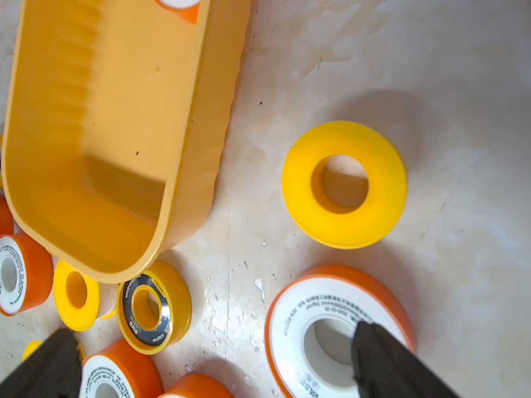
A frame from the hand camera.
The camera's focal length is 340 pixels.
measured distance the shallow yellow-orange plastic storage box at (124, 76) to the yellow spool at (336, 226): 204 millimetres.
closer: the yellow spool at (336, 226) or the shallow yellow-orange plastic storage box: The yellow spool.
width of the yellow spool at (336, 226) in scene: 58 millimetres.
